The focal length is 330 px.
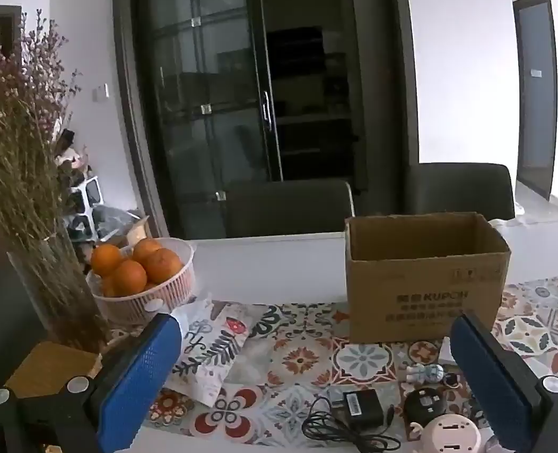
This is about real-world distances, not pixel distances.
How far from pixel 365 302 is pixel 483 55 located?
154.3 cm

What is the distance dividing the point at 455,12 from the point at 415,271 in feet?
4.978

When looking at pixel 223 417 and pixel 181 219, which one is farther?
pixel 181 219

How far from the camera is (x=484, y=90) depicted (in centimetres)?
130.8

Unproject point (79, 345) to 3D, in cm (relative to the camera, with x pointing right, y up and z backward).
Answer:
(-35.3, -20.3, -46.3)

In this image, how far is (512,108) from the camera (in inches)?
51.54

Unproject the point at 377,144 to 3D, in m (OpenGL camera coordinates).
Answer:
(0.549, 0.466, -1.739)

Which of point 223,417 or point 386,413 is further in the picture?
point 223,417

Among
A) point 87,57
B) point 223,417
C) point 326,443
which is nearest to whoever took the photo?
point 326,443

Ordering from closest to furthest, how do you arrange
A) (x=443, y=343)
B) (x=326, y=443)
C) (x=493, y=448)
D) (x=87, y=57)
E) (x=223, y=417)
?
(x=493, y=448)
(x=326, y=443)
(x=223, y=417)
(x=443, y=343)
(x=87, y=57)

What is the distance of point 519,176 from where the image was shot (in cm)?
310.8

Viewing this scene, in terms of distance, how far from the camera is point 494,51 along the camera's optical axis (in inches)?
47.64

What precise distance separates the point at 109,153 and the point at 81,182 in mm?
246

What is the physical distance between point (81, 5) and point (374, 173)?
207.3cm

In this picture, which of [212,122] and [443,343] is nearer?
[443,343]

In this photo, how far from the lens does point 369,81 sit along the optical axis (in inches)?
63.21

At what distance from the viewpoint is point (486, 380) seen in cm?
7.3

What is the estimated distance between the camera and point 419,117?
4.689 ft

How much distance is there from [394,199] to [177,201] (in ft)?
4.328

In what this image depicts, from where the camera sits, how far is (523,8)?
2.163 metres

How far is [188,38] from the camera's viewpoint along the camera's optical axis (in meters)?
1.540

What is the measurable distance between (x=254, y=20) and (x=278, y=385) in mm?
1650

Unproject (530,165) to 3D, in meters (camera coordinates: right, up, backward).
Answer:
(2.871, 0.710, -2.885)
